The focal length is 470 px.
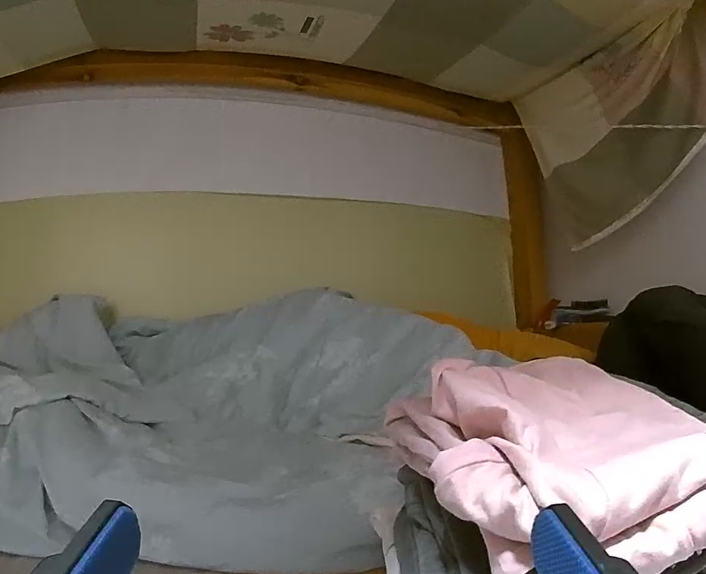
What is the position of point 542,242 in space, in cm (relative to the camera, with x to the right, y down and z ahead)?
(49.8, -13.2, 115.9)

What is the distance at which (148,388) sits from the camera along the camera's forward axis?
23.74 inches

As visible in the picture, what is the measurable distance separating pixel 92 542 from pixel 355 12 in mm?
892

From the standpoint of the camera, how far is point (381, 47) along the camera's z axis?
0.899 metres

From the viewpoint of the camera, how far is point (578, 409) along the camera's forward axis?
213 millimetres

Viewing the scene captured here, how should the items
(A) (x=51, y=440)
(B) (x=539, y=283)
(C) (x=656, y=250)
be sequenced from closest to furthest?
1. (A) (x=51, y=440)
2. (C) (x=656, y=250)
3. (B) (x=539, y=283)

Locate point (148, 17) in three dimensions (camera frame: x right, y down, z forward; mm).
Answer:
(-373, -537, 727)

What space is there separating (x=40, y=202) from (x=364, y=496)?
0.887m

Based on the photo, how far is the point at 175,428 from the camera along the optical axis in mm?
477

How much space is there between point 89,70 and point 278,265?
2.113 feet

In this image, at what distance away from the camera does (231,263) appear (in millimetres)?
935

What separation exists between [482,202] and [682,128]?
0.591 meters

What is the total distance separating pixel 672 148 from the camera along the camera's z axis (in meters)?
0.722

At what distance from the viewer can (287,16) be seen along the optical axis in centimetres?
76.9

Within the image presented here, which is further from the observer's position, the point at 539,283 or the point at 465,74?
the point at 539,283

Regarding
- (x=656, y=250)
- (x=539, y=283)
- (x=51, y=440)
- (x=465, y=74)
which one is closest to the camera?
(x=51, y=440)

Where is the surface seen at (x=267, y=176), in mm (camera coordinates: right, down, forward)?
(-184, -249, 1004)

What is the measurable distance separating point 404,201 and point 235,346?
1.955 ft

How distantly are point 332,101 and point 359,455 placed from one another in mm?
911

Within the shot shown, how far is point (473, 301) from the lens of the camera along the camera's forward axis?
3.731 feet

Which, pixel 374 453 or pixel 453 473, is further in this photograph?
pixel 374 453

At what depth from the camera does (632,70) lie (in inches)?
30.79

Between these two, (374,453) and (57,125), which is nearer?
(374,453)
